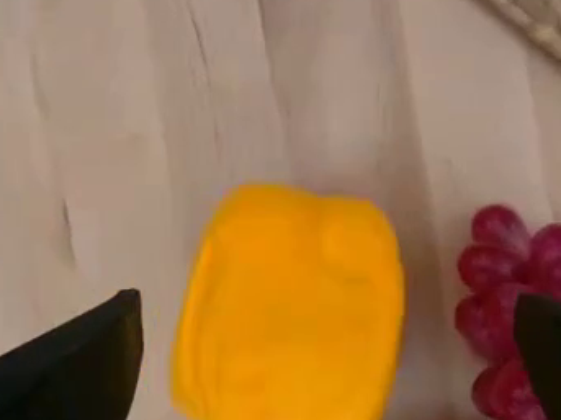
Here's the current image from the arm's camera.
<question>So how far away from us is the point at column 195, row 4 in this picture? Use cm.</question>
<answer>The point at column 195, row 4 sits about 21.0 centimetres away.</answer>
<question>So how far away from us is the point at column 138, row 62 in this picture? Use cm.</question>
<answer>The point at column 138, row 62 sits about 21.3 centimetres away.</answer>
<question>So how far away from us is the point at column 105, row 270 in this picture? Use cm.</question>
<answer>The point at column 105, row 270 sits about 21.2 centimetres away.</answer>
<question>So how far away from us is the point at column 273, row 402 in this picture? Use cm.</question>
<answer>The point at column 273, row 402 sits about 13.6 centimetres away.</answer>
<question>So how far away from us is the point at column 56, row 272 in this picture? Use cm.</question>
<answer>The point at column 56, row 272 sits about 21.6 centimetres away.</answer>
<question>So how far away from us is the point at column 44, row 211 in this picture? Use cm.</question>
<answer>The point at column 44, row 211 sits about 21.7 centimetres away.</answer>
